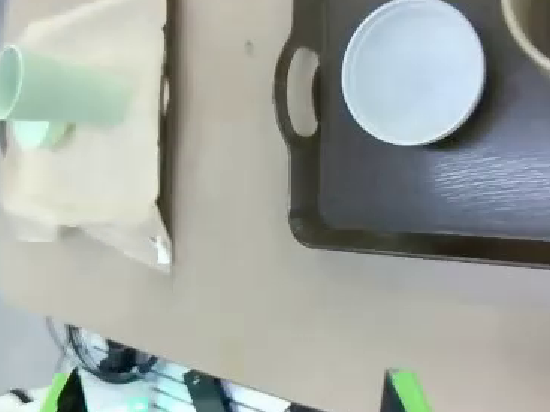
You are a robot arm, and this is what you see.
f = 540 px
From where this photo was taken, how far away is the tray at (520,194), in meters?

It's roughly 0.389 meters from the lens.

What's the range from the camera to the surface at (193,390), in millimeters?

The camera is 763 millimeters from the surface at (193,390).

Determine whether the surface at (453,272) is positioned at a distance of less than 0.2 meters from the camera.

No

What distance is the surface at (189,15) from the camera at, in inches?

The camera is 23.7 inches from the surface at (189,15).

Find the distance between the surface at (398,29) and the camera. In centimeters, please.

Looks like 41.0 centimeters.

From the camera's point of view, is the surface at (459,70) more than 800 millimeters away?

No

